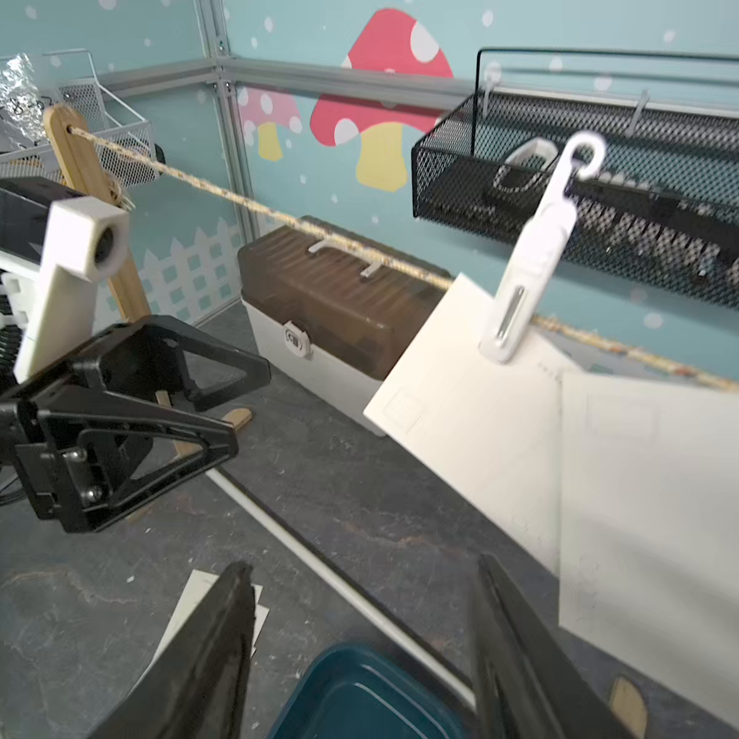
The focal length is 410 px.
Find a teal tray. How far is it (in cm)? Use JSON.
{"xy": [354, 699], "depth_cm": 42.6}
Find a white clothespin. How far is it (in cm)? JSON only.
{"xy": [547, 232], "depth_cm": 13.7}
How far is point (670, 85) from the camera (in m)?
0.429
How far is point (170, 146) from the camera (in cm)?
77.7
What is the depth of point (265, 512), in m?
0.570
